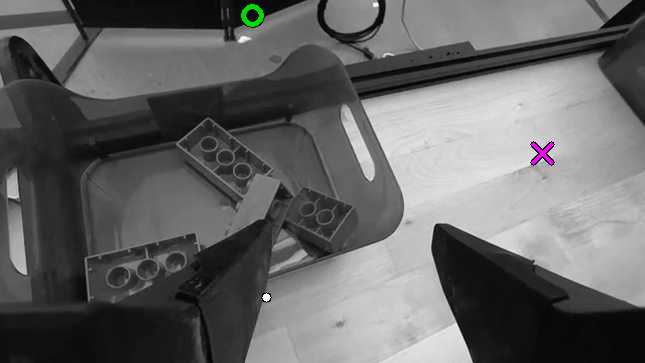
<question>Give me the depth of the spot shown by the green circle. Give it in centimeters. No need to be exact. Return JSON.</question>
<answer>{"estimate_cm": 134}</answer>
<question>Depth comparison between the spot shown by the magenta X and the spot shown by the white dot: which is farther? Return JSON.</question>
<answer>{"estimate": "spot shown by the magenta X"}</answer>
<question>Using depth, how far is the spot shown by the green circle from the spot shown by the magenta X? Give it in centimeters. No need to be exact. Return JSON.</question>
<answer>{"estimate_cm": 132}</answer>
